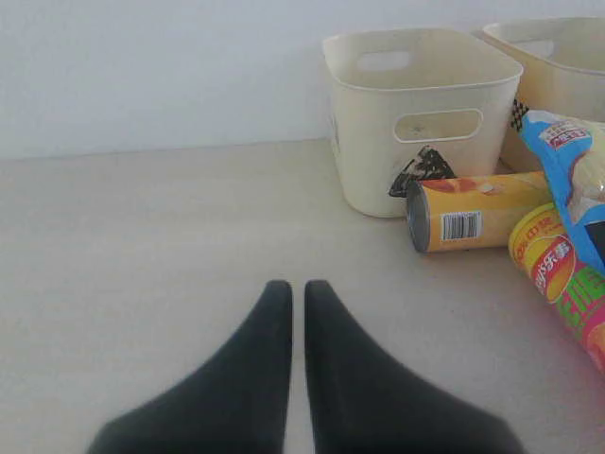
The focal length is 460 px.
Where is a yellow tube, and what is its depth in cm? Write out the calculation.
Position in the image: (478, 212)
Endpoints: (406, 218), (535, 208)
Apparent span = √((535 − 406)² + (218 − 208)²) = 129 px
Real span ≈ 11.4 cm
Distance = focal length × real span ÷ apparent span = 460 × 11.4 ÷ 129 = 40.7 cm
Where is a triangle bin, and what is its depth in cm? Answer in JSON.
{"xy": [416, 114], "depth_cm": 42.3}
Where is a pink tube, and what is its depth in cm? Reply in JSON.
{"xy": [562, 274], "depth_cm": 32.5}
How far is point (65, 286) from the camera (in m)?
0.435
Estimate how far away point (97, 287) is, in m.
0.432
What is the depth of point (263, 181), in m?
0.592
